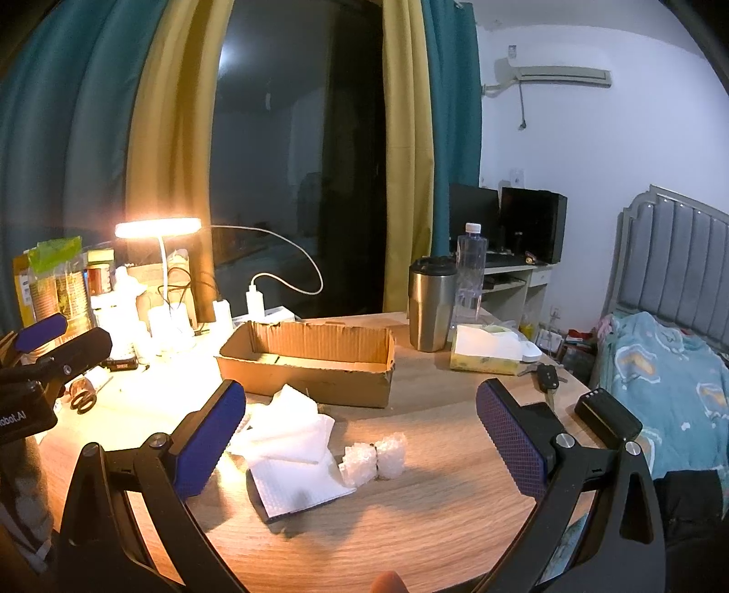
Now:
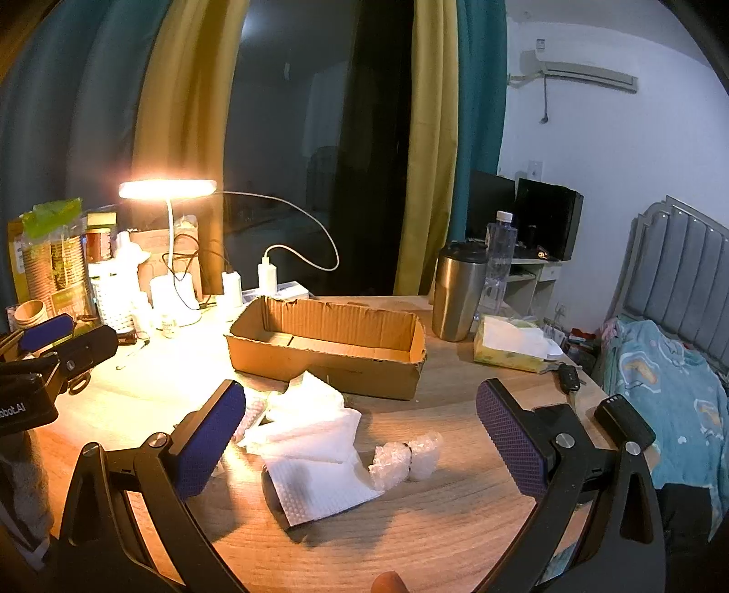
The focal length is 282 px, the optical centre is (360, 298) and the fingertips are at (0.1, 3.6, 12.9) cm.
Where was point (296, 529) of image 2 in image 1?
[275, 522]
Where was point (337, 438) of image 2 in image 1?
[311, 441]
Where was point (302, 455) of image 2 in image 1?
[280, 456]
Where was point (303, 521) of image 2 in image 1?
[280, 513]
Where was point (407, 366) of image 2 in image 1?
[375, 376]
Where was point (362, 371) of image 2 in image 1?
[335, 382]
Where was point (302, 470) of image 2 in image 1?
[280, 470]
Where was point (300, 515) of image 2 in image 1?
[278, 508]
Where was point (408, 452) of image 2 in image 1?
[373, 451]
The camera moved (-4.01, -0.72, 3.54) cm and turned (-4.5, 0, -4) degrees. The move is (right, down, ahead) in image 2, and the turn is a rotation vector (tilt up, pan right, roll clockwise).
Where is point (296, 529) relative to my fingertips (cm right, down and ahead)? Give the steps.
Match in image 1: (275, 522)
Lens distortion: large, but it mostly cancels out here
With the camera's turn undone = (275, 522) rotated by (4.5, 0, 4) degrees = (266, 482)
Disparity in y = 482 - 529 = -47 px
Pixels from centre = 482 - 298 = 184 px
Depth = (focal length · move down - pixels from centre · move ahead) / disparity = (282 · (-0.72) - 184 · 3.54) / (-47) = (-203.04 - 651.36) / (-47) = -854.4 / (-47) = 18.2 cm
Right of the camera ≈ -5.6 cm
Down from the camera ≈ 20.5 cm
Offset = (right, down, depth) - fingertips = (-5.6, 20.5, 18.2) - (0.1, 3.6, 12.9) = (-5.7, 16.9, 5.3) cm
Between the fingers? no
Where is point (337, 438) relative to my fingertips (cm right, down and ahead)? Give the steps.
Match in image 1: (311, 441)
Lens distortion: too large to triangulate
Depth by eye ≈ 24.2 cm
Right of the camera ≈ -2.1 cm
Down from the camera ≈ 13.2 cm
Offset = (right, down, depth) - fingertips = (-2.1, 13.2, 24.2) - (0.1, 3.6, 12.9) = (-2.2, 9.6, 11.3) cm
Between the fingers? no
